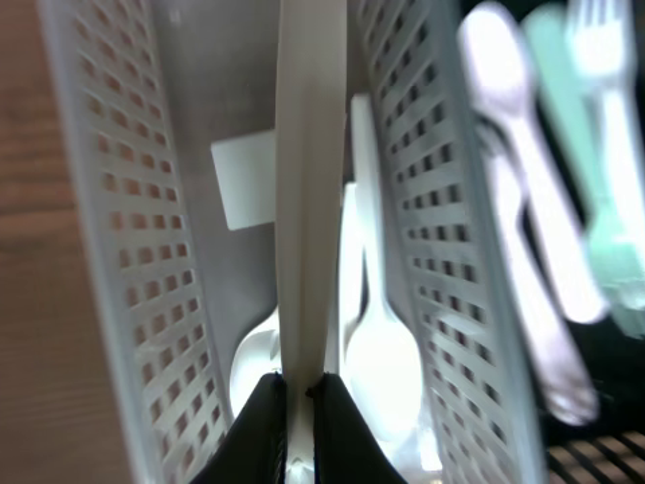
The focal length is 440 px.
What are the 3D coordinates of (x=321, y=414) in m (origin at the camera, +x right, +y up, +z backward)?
(0.000, -0.029, -0.073)

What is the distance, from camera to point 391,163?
8.51 inches

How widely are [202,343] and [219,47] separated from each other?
14.9cm

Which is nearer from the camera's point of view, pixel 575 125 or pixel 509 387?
pixel 509 387

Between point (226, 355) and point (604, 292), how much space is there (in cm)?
19.0

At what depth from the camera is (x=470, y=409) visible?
171 millimetres

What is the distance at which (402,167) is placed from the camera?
20.0 centimetres

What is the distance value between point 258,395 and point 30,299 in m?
0.200

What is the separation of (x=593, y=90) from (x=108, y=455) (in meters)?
0.305

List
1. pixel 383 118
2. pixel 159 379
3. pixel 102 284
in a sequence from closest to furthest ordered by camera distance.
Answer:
pixel 102 284
pixel 159 379
pixel 383 118

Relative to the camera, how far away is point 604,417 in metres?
0.223

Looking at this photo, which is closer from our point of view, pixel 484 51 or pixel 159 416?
pixel 159 416

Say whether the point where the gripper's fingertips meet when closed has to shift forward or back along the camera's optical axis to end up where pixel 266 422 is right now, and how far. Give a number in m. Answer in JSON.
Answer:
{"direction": "back", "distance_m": 0.025}

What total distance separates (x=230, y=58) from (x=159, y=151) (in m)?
0.063

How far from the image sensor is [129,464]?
0.734 feet

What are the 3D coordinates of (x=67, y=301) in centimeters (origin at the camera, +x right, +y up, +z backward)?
(-13.4, -3.2, -22.1)

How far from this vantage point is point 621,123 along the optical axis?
21.3 cm

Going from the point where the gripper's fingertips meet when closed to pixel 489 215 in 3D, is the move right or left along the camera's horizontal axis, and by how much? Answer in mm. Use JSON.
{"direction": "right", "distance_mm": 58}

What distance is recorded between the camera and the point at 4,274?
21.9 cm

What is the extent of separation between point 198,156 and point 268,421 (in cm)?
17.6

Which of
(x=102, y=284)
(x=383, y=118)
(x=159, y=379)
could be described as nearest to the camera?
(x=102, y=284)

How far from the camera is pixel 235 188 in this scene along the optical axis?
22.1cm

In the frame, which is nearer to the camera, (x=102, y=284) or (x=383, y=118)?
(x=102, y=284)

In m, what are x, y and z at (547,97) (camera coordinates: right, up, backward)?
(0.108, 0.070, -0.216)

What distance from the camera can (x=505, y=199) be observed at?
219mm

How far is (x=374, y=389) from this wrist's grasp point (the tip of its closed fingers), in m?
0.132

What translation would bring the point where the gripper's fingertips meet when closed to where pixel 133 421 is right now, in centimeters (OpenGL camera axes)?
(-5.4, -2.4, -4.1)
